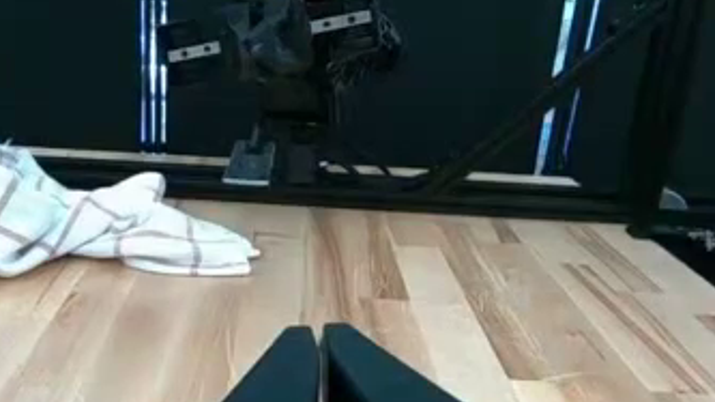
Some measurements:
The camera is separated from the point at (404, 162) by 95.4 cm.
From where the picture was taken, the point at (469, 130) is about 95.5 cm away.
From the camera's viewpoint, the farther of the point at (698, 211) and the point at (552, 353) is the point at (698, 211).
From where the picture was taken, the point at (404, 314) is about 53.1 cm away.
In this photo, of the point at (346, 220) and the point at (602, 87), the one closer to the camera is the point at (346, 220).
